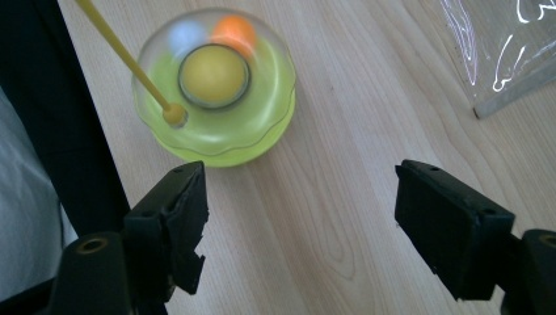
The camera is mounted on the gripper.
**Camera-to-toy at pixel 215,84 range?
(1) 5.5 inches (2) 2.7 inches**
1

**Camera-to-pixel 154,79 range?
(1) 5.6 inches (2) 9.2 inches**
1

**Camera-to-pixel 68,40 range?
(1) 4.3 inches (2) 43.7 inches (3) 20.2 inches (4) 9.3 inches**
4

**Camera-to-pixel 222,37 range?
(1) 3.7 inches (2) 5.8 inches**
2

